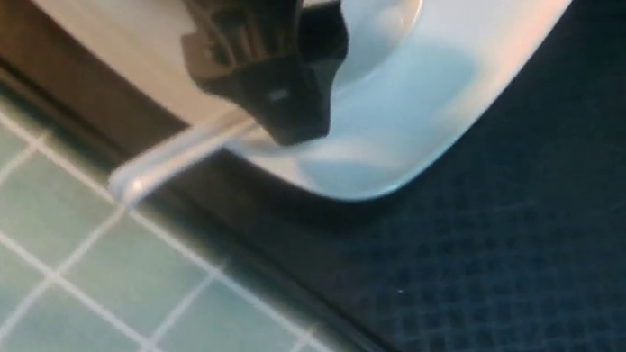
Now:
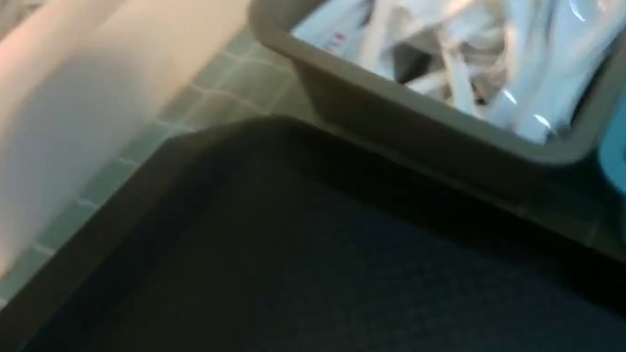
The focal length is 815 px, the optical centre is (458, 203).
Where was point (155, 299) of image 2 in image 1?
out of view
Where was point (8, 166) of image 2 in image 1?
out of view
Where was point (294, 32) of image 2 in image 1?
out of view
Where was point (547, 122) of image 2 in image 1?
out of view
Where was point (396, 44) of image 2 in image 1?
out of view
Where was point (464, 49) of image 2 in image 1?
out of view
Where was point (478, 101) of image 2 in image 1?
out of view
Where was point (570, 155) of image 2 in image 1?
out of view
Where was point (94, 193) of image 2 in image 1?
out of view
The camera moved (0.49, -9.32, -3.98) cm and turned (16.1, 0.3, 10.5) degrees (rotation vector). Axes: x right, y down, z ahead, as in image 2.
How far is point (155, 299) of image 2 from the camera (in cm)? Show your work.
Same point in image 1: out of view, so can't triangulate
Depth ≈ 47.5 cm
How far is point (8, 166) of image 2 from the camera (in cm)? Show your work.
Same point in image 1: out of view, so can't triangulate
Depth ≈ 44.2 cm
